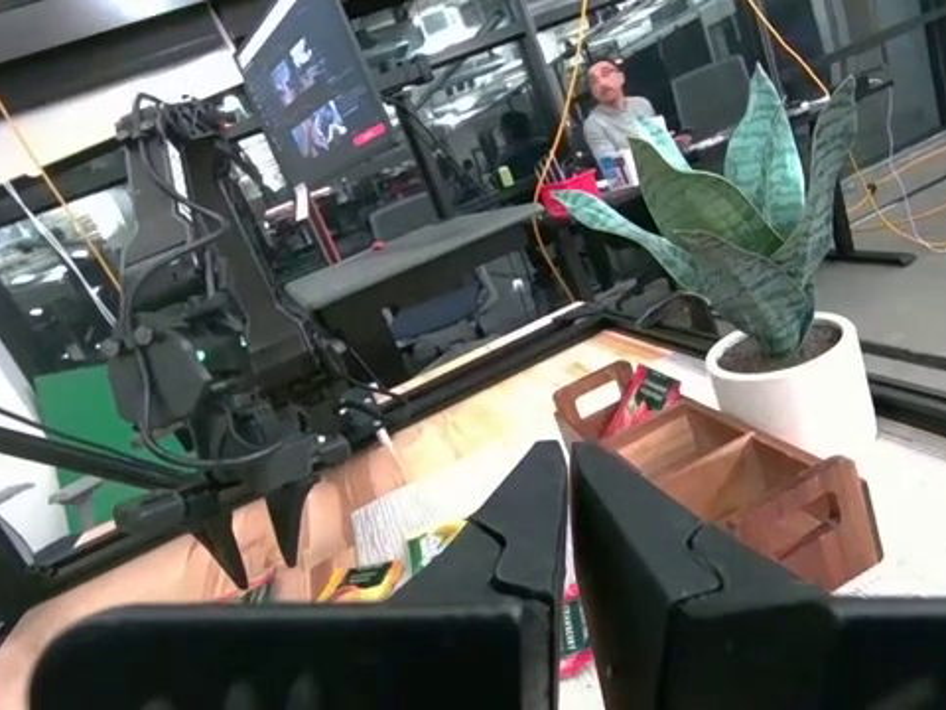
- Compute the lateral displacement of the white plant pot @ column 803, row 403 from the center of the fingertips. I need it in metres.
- right by 0.154 metres
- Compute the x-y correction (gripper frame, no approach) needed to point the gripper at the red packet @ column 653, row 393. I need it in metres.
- right by 0.091 metres / down by 0.136 metres
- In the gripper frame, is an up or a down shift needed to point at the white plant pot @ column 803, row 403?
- down
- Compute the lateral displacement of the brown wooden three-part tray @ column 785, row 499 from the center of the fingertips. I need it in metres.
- right by 0.112 metres
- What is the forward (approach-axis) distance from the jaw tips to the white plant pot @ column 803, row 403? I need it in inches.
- 9.4 inches
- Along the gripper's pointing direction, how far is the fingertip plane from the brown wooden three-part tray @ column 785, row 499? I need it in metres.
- 0.153 metres
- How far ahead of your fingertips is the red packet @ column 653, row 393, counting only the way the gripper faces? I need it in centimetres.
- 34.1 centimetres
